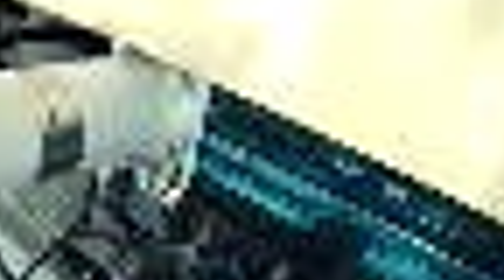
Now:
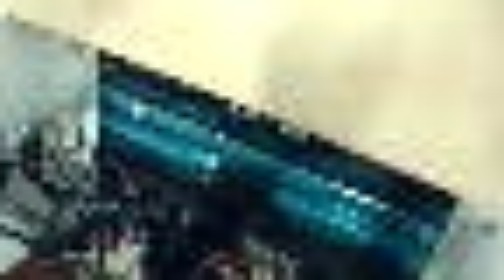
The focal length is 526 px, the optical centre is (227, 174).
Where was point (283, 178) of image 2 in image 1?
[375, 235]
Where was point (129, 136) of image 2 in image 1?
[223, 182]
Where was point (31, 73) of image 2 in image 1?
[143, 101]
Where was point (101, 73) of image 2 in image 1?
[208, 112]
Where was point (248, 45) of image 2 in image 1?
[371, 93]
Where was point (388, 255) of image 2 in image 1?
out of view
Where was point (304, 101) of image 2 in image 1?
[419, 151]
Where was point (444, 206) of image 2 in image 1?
out of view
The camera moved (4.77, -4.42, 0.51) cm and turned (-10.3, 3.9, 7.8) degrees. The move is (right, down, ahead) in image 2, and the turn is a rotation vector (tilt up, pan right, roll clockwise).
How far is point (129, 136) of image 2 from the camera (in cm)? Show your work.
Match in image 1: (223, 182)
Lens distortion: small
Corrected for the turn = (223, 182) rotated by (10.3, -3.9, -7.8) degrees = (181, 90)
Disparity in x = 181 − 129 = 52 px
Pixels from centre = 181 − 227 = -46 px
Depth = (focal length × move right − pixels from centre × move ahead) / disparity = (526 × 4.77 − (-46) × 0.51) / 52 = (2509.02 − (-23.46)) / 52 = 2532.48 / 52 = 48.7 cm
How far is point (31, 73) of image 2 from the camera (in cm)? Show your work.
Match in image 1: (143, 101)
Lens distortion: too large to triangulate
Estimated depth ≈ 43.0 cm
